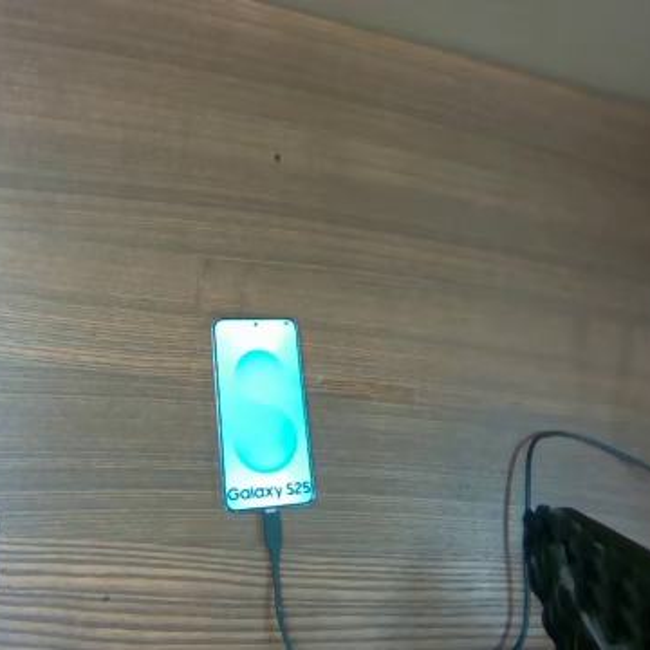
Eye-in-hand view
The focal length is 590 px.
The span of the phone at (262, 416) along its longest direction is 15 cm.
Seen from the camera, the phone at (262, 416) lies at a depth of 45 cm.
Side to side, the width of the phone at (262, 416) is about 7 cm.
